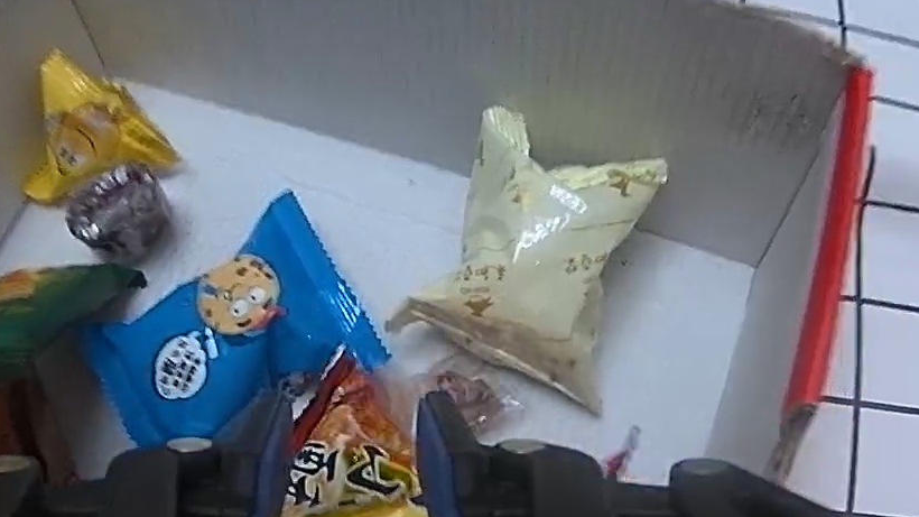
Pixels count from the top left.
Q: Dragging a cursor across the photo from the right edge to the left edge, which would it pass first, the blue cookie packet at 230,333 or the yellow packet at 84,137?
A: the blue cookie packet
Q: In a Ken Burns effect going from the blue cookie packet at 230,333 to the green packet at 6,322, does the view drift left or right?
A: left
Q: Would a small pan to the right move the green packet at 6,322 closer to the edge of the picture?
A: yes
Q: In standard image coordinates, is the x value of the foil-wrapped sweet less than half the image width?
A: yes
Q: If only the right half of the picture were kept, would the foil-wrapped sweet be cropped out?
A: yes
